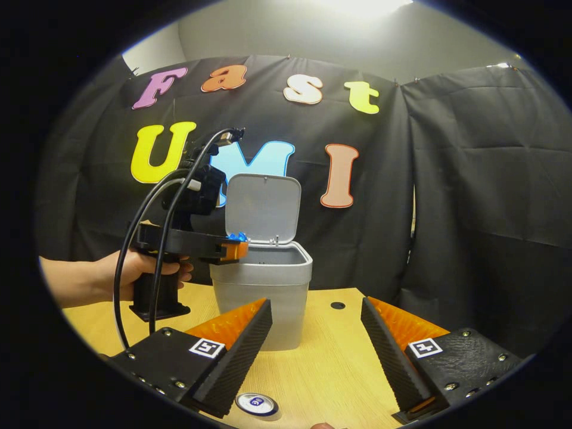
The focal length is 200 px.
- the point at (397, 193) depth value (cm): 72
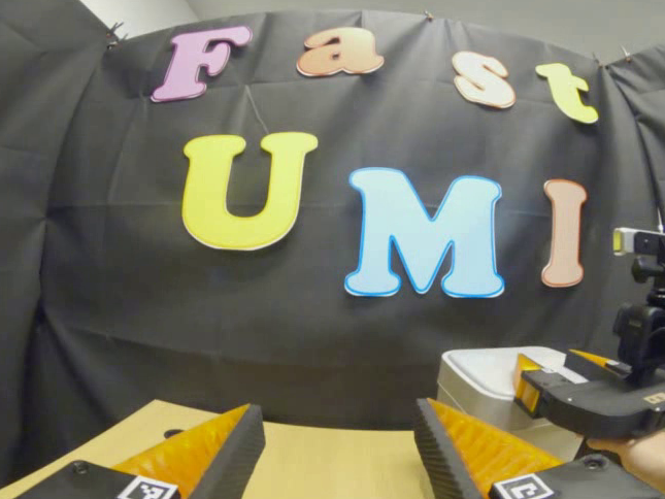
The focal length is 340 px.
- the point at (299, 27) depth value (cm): 79
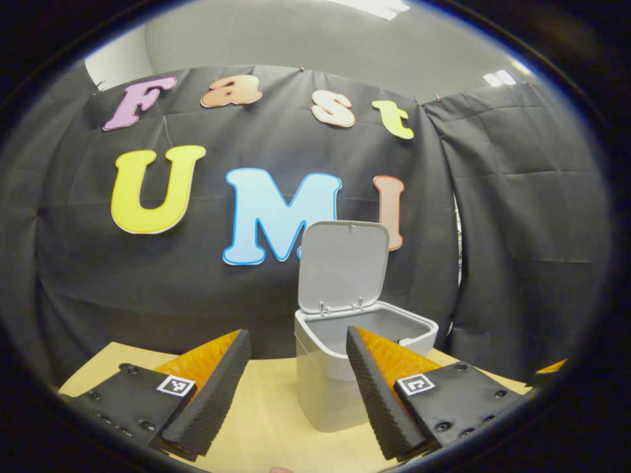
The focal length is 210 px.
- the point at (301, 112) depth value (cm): 67
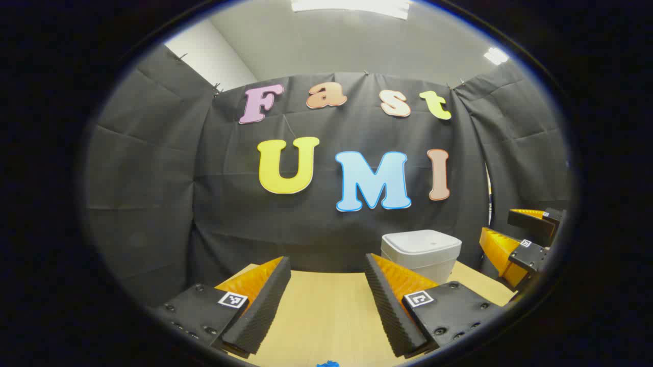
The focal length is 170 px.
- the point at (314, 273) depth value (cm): 72
